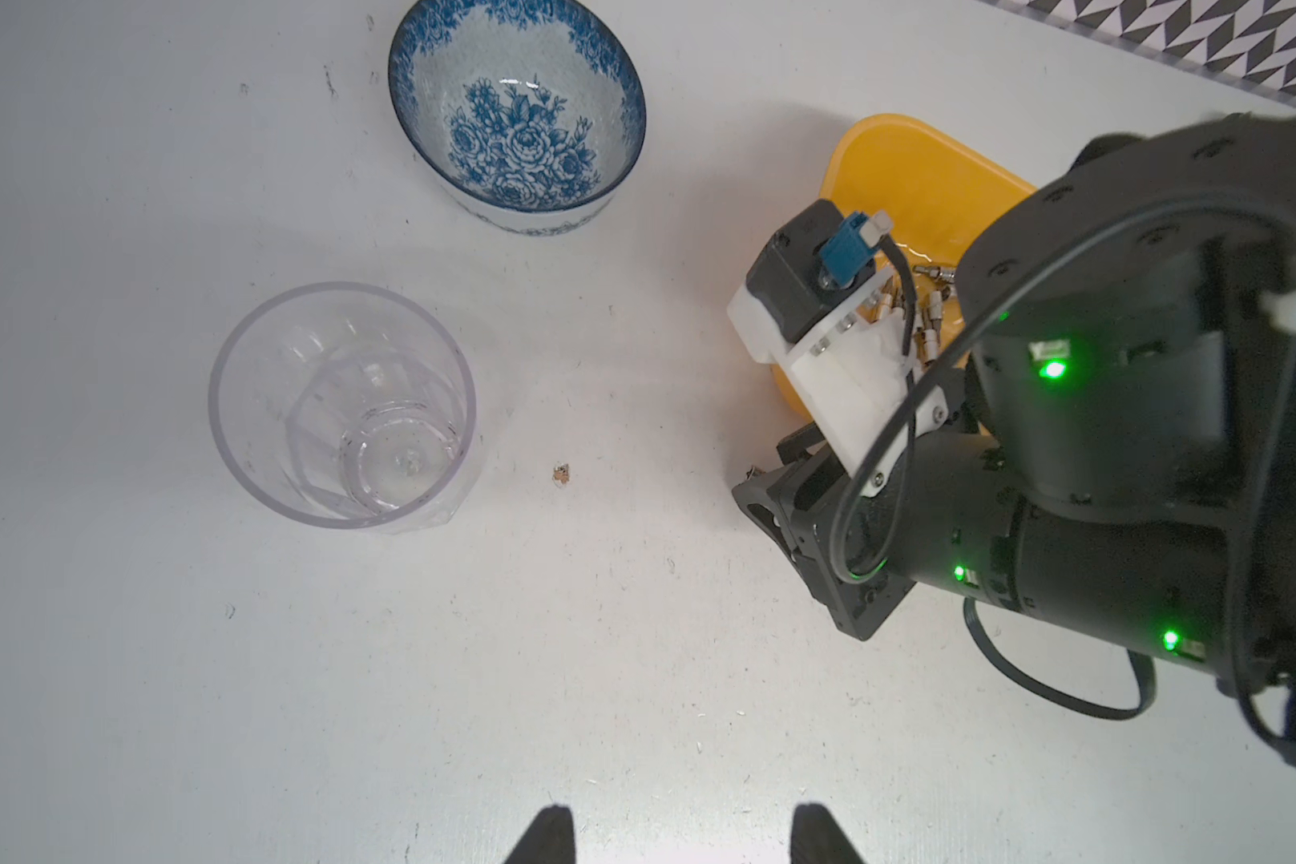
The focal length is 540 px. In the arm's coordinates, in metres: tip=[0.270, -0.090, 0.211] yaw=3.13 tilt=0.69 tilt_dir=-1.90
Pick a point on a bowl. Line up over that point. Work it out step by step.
Bowl: at (516, 108)
Spot straight below the gripper: (544, 672)
Offset right in the image ~ -0.023 m
Offset up in the image ~ 0.286 m
Image right, in the arm's axes = (cos(yaw), sin(yaw)) = (cos(3.13), sin(3.13)) = (-1.000, 0.012)
Image up, in the arm's axes = (-sin(yaw), cos(yaw)) = (-0.012, -1.000)
Move = offset right * image right + offset up * image up = -0.023 * (-1.000, 0.012) + 0.286 * (-0.012, -1.000) = (0.020, -0.286) m
New position = tip + move = (0.270, -0.090) + (0.020, -0.286) = (0.290, -0.376) m
Distance to move = sqrt(0.020**2 + (-0.286)**2) = 0.287 m
Lined up before the move (within 0.02 m)? 0.287 >= 0.02, so no
